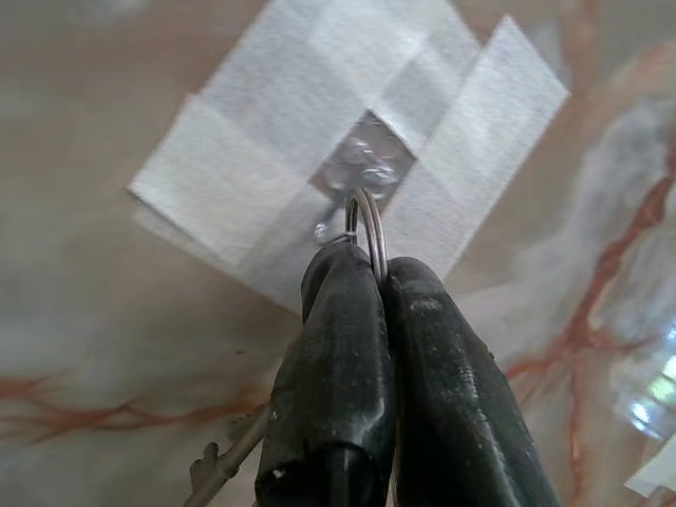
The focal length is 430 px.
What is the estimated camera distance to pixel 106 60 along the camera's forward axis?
0.091 metres

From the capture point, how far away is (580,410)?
0.230 metres

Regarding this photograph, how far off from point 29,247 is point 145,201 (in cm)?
2.8

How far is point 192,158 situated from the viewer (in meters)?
0.104

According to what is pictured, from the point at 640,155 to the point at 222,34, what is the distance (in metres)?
0.162

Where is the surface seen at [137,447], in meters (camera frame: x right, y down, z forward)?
(-0.060, 0.064, 0.134)

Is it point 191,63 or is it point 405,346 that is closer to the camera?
point 405,346

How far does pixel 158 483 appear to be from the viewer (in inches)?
5.65

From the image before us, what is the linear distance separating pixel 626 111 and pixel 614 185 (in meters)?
0.029

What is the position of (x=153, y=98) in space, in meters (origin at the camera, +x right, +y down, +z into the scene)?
(-0.040, -0.033, 0.097)

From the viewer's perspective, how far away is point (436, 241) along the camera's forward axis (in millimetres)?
141

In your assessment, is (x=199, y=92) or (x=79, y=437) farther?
(x=79, y=437)

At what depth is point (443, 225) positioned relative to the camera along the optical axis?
0.140 metres

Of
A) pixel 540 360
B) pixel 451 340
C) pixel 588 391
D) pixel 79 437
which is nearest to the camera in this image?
pixel 451 340

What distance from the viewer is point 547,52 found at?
0.129 metres

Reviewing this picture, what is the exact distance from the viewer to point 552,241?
0.164 meters

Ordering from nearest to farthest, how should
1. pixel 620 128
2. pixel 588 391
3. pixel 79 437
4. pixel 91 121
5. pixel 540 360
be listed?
pixel 91 121 → pixel 79 437 → pixel 620 128 → pixel 540 360 → pixel 588 391

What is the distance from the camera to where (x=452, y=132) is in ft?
0.417

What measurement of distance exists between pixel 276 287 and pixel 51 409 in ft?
0.230

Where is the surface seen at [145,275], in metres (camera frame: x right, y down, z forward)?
(-0.048, 0.008, 0.112)

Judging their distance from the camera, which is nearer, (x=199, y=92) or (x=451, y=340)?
(x=451, y=340)

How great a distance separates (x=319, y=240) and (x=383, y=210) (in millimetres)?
22
